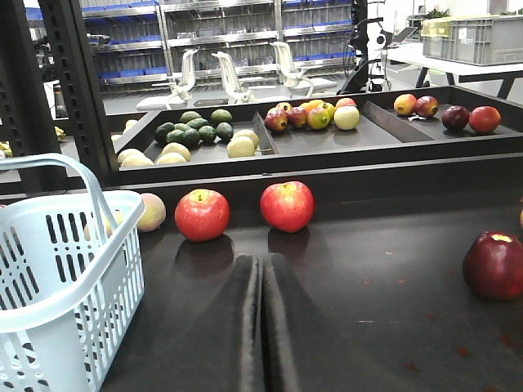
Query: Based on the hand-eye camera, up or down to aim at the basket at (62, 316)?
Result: down
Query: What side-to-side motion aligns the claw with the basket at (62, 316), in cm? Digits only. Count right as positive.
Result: -16.8
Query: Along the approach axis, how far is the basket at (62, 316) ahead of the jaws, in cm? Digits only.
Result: 19.2
